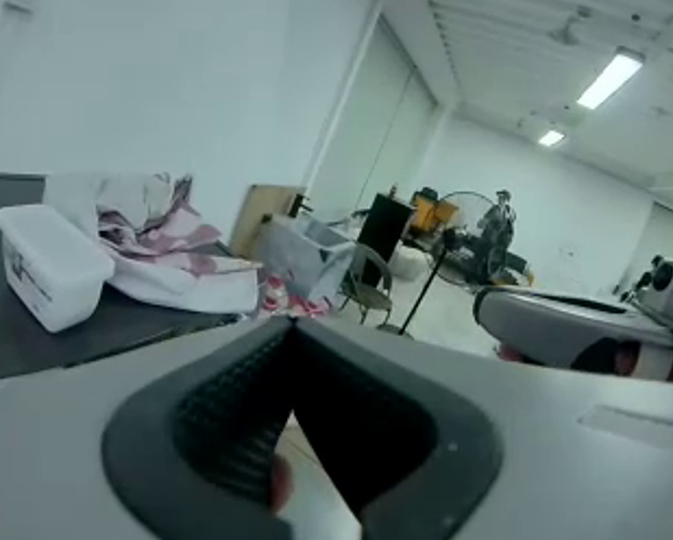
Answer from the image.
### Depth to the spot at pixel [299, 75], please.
The camera is 5.1 ft from the spot at pixel [299, 75].

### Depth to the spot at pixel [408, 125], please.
The camera is 13.3 ft from the spot at pixel [408, 125].

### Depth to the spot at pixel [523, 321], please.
The camera is 0.6 ft from the spot at pixel [523, 321].

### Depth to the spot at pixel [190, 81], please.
The camera is 3.4 ft from the spot at pixel [190, 81].

